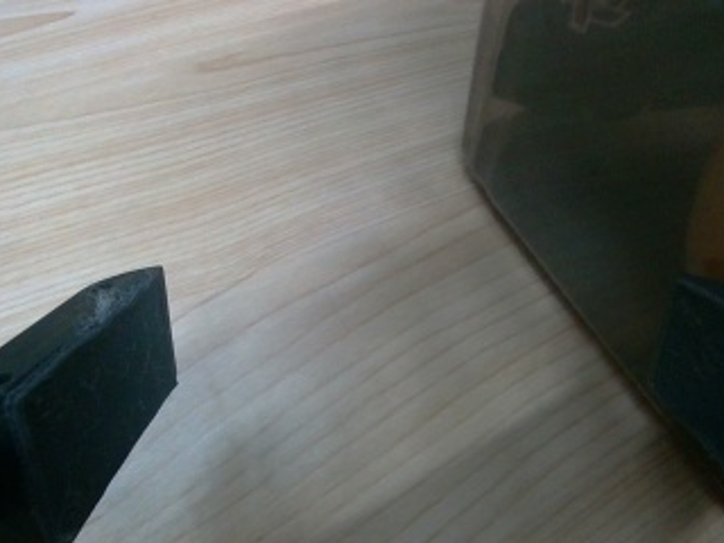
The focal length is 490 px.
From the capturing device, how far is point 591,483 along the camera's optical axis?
115 millimetres

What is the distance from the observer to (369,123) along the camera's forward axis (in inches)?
6.84

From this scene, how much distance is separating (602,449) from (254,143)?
137 mm

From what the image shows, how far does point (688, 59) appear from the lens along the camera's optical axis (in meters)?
0.085

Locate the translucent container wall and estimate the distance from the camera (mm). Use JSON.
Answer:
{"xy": [614, 170], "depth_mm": 105}

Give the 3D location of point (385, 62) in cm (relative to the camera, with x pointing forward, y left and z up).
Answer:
(19.2, -0.9, 8.2)

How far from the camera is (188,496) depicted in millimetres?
110

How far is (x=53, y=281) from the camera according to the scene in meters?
0.136

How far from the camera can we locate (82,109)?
0.559ft

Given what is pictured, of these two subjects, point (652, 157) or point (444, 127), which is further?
point (444, 127)

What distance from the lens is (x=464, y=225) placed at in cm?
15.2

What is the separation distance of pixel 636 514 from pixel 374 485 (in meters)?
0.061

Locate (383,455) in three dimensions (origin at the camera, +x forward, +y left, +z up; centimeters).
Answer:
(11.6, -0.5, -4.4)

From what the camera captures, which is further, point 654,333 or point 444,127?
point 444,127

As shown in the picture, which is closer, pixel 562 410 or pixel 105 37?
pixel 562 410

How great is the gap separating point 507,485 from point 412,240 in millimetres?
71

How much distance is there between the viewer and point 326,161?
0.536ft

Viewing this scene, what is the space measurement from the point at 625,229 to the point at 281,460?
94 millimetres
